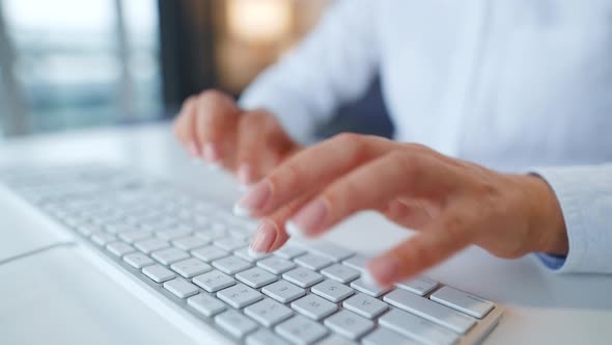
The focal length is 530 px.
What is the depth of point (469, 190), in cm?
17.2
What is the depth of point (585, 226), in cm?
19.5
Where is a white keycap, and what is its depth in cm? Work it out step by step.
Pixel: (429, 310)
Endpoints: (386, 295), (472, 325)
Apparent size = √((472 − 386)² + (325 − 295)²) = 91 px
Physical size ≈ 2.7 cm
Depth = focal length × physical size ÷ apparent size = 530 × 2.7 ÷ 91 = 15.7 cm
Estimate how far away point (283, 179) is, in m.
0.163
